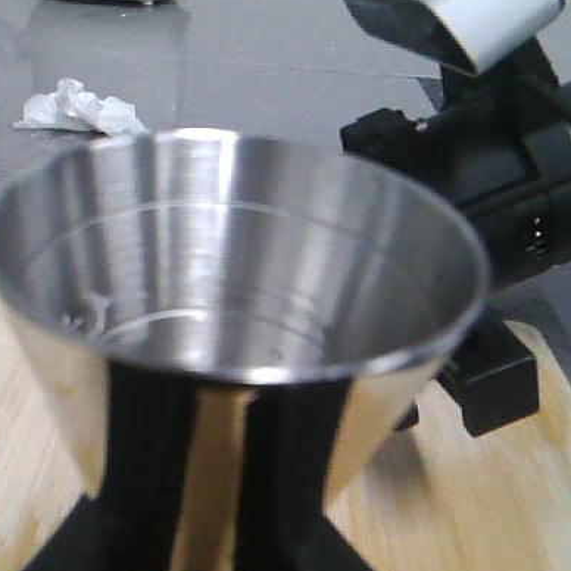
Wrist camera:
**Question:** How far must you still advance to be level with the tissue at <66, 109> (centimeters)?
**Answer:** 42.1 cm.

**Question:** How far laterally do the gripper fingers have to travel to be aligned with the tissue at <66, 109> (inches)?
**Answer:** Roughly 3.3 in to the left.

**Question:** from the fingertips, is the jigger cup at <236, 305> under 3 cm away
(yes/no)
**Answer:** No.

